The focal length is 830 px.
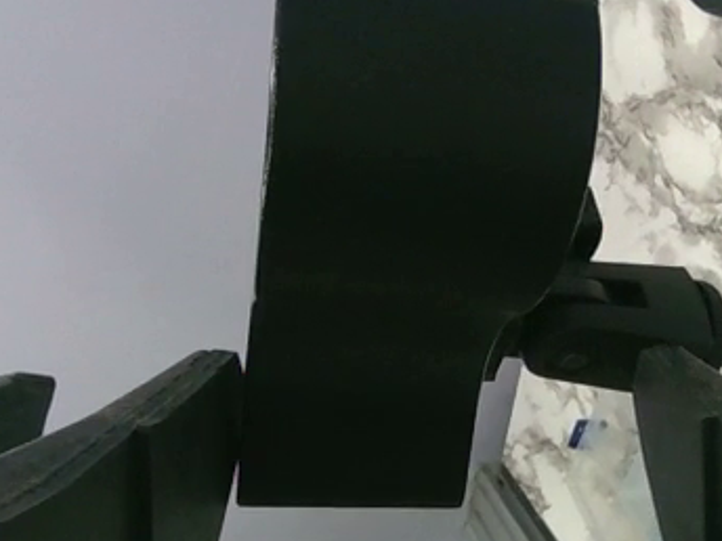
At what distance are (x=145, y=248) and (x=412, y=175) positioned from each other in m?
0.667

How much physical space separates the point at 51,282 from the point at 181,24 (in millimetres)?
248

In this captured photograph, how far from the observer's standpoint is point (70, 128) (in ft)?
2.353

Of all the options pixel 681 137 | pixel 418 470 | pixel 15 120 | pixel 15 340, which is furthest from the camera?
pixel 15 340

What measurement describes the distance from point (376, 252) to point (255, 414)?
34 millimetres

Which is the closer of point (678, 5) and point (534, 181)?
point (534, 181)

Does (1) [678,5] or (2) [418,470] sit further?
(1) [678,5]

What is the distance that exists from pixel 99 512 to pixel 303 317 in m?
0.043

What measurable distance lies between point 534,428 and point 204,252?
0.345 meters

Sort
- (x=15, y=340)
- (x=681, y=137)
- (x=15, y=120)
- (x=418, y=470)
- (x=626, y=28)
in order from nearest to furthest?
(x=418, y=470), (x=681, y=137), (x=626, y=28), (x=15, y=120), (x=15, y=340)

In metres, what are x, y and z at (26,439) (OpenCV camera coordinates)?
(-0.120, 0.061, 0.316)

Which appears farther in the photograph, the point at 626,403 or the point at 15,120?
the point at 15,120

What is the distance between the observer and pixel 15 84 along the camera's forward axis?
0.701 meters

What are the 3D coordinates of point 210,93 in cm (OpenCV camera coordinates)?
(-12.7, -15.3, 72.7)

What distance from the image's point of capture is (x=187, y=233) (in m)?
0.757

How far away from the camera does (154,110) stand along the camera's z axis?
72.4 cm

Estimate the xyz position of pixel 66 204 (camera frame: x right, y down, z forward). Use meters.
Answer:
(-0.246, -0.056, 0.733)

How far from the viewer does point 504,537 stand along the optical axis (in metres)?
0.812

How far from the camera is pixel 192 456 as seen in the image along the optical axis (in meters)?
0.125

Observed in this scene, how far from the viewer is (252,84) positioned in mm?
730

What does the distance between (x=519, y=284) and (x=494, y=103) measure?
28mm

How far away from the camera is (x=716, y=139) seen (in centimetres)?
53.1

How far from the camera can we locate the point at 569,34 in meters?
0.115
